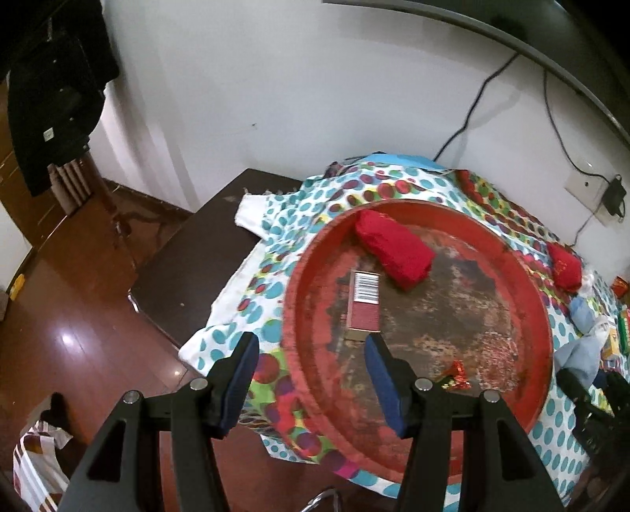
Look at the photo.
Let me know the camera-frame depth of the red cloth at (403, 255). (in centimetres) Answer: Around 23.2 centimetres
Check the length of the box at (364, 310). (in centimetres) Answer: Around 6.6 centimetres
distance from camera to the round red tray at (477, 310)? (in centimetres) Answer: Around 24.1 centimetres
